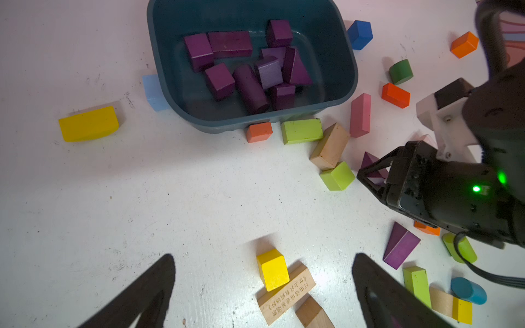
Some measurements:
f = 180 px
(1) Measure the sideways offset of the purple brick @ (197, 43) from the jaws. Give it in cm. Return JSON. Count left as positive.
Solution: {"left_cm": 8.2}
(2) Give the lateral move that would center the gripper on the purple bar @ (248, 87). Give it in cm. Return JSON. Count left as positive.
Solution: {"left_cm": 1.9}
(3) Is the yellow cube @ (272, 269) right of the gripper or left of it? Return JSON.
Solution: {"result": "right"}
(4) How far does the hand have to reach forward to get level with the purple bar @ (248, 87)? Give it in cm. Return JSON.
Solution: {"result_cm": 19.6}
